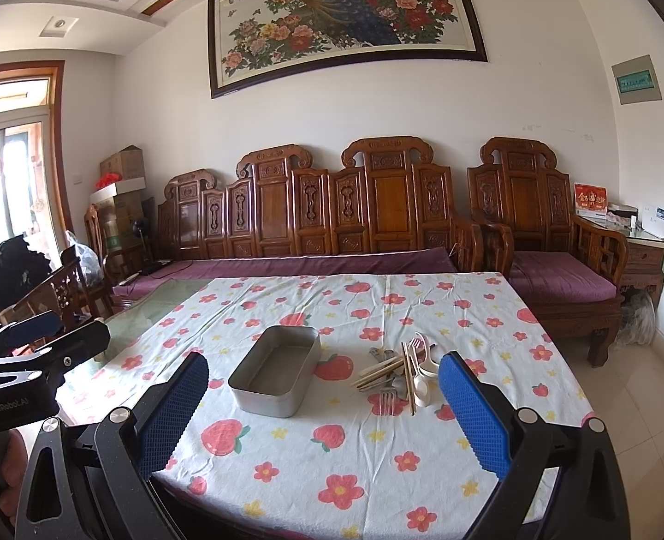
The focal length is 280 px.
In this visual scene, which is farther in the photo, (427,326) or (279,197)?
(279,197)

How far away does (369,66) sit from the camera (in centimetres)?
135.6

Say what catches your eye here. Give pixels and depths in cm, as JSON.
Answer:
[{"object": "utensils", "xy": [401, 373], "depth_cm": 49.3}]

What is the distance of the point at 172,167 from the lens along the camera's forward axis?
1864 mm

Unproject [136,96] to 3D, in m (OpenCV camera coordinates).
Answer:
(-1.709, -1.557, 1.709)

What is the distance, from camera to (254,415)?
42.5 centimetres

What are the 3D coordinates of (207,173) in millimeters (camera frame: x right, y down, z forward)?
(-865, -680, 1779)

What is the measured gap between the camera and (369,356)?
1.823 ft

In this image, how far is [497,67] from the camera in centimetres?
115.4

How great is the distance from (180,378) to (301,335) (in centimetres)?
51.9

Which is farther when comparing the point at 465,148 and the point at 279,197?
the point at 279,197

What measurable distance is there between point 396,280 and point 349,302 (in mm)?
194

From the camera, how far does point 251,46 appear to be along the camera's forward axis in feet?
4.63

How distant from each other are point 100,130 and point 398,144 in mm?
2539

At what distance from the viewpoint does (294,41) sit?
1.36 m

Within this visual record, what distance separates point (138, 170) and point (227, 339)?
2.06 metres

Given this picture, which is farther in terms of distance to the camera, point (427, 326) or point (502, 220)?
point (502, 220)

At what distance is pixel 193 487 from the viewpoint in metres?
0.28
